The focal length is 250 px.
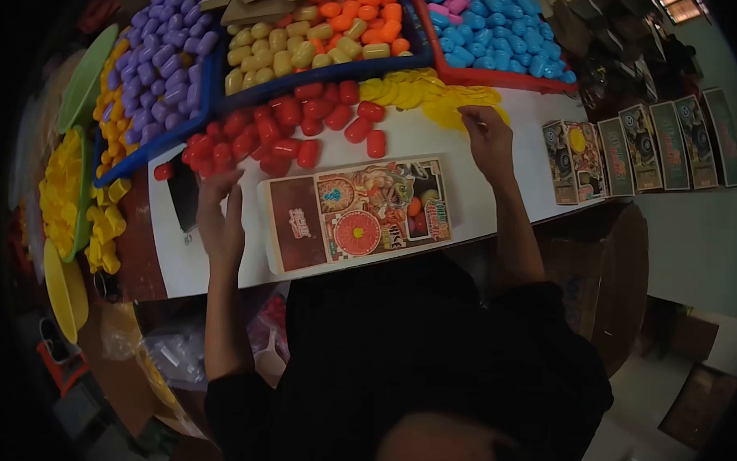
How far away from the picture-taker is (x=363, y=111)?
1.242ft

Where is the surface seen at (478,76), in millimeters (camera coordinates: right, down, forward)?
(193, -279, 356)

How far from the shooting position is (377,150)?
384 millimetres

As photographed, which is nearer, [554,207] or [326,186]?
[326,186]

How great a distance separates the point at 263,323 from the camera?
0.881m

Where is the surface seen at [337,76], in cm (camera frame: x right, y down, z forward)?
(-5.6, -25.6, 36.1)

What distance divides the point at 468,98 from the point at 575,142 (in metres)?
0.249

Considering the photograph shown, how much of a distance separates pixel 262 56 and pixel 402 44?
24.1 cm

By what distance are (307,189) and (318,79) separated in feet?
0.608

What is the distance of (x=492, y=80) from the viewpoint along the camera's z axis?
0.366 metres

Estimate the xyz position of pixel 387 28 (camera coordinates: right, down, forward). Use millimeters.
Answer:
(24, -359, 338)

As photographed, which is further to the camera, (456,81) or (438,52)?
(456,81)

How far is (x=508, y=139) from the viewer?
0.290 metres

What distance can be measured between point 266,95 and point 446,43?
12.33 inches

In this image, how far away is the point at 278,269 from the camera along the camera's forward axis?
31.4 centimetres

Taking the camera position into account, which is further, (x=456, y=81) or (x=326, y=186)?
(x=456, y=81)

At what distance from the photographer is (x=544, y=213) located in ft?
1.403

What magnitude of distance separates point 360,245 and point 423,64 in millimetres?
317

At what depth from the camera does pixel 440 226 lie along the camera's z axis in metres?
0.350

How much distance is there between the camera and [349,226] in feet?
1.125

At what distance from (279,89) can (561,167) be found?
21.95 inches
